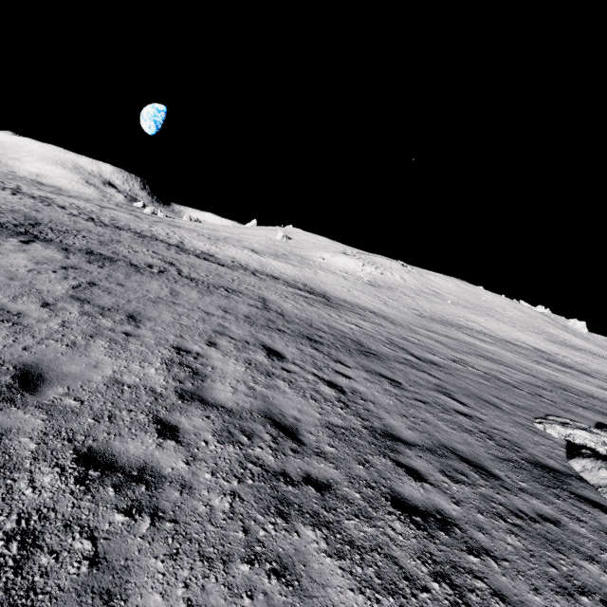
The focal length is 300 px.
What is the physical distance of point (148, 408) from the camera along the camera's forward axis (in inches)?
193

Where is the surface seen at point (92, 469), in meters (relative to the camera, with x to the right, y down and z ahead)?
(-2.40, 1.89, 3.45)

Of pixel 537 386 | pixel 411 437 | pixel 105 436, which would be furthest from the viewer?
pixel 537 386

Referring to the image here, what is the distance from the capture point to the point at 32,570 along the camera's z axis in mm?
2377

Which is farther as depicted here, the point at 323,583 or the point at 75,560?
the point at 323,583

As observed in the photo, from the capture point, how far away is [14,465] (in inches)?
127

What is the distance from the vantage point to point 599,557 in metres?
4.48

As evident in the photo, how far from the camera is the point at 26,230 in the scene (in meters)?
16.3

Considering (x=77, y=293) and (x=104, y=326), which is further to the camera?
(x=77, y=293)

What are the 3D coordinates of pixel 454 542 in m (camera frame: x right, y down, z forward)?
(1.96, 3.10, 3.94)

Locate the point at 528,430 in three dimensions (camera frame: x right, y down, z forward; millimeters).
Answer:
(6993, 3931, 9422)

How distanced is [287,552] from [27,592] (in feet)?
6.97

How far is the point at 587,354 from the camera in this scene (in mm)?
42344

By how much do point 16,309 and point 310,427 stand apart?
723 cm

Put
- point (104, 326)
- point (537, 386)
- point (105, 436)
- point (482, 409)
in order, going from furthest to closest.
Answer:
1. point (537, 386)
2. point (482, 409)
3. point (104, 326)
4. point (105, 436)

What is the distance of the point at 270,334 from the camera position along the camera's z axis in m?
11.3

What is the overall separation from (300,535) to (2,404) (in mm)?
4227

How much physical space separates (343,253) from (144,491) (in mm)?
58819

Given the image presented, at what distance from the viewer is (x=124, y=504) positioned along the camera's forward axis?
3.15m

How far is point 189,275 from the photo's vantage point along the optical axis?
1806cm

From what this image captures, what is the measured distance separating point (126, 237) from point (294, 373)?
2536 centimetres

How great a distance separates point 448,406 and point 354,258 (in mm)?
49295

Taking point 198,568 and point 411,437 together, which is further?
point 411,437
